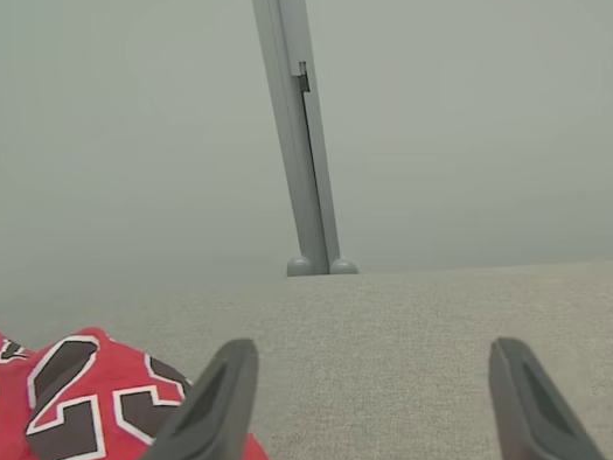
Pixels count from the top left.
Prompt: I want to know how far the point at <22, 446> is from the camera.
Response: 237 millimetres

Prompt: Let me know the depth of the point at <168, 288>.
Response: 524 millimetres

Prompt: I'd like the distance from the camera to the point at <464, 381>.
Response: 329 millimetres

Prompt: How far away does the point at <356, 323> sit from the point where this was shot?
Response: 411 millimetres

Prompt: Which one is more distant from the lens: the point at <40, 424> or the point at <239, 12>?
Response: The point at <239, 12>

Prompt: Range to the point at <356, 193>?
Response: 770 millimetres

